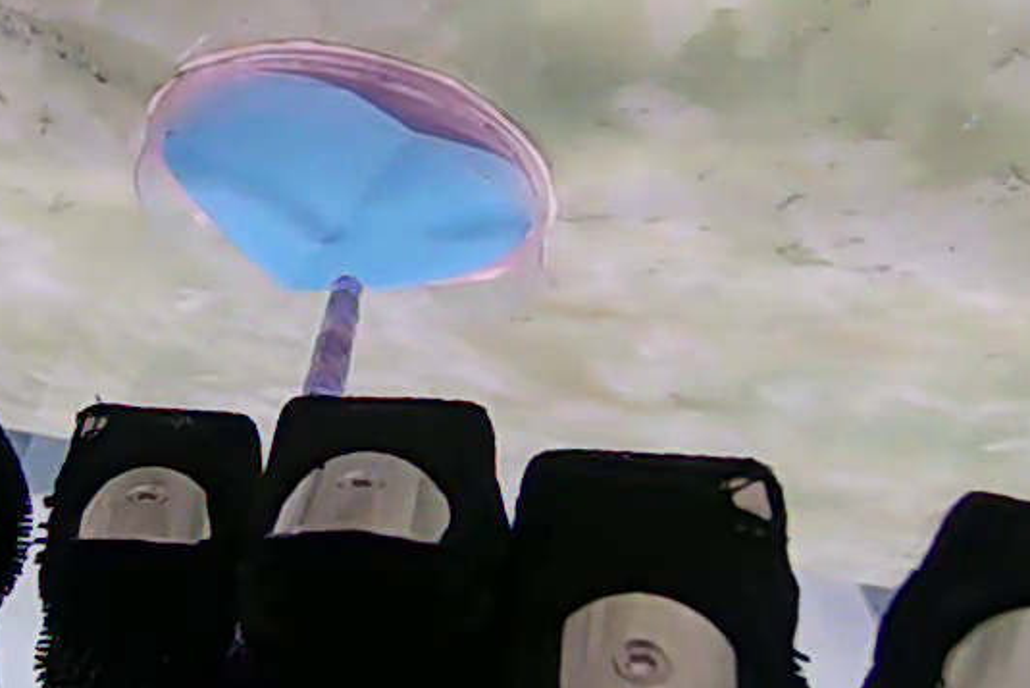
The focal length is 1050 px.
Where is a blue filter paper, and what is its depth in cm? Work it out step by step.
Position in the image: (341, 195)
Edge pixels: (174, 125), (491, 265)
Size in the image = sqrt((491 - 174)**2 + (265 - 125)**2) = 347 px
Physical size ~ 7.2 cm
Depth = focal length * physical size / size in the image = 1050 * 7.2 / 347 = 21.8 cm
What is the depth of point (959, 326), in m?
0.214
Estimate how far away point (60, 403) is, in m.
0.366
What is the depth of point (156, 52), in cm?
18.9
